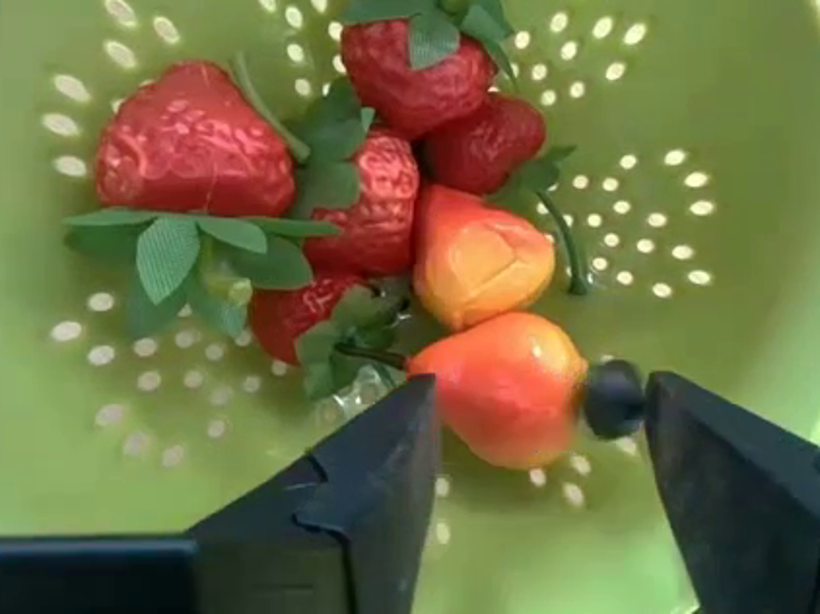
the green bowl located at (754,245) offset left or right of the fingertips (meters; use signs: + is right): 0.044
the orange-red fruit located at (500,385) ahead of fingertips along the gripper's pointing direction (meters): 0.012
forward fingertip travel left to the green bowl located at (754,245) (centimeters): 3.2
